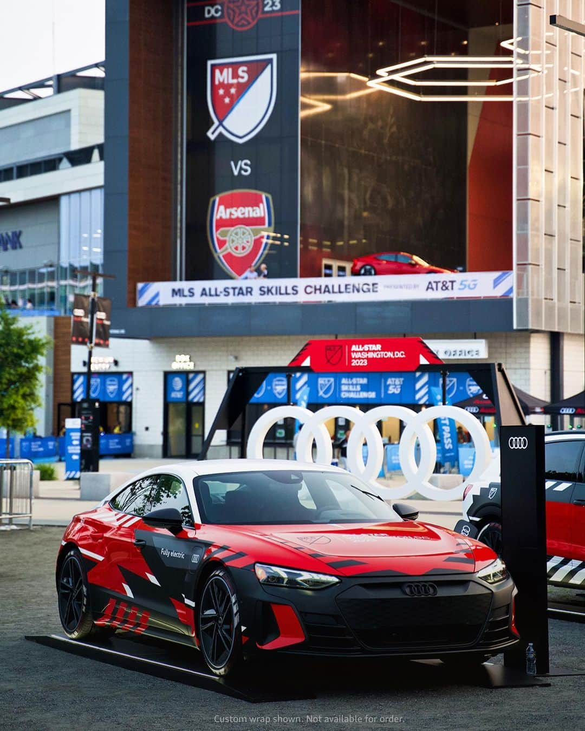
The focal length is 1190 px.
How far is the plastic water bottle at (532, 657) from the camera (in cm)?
810.2
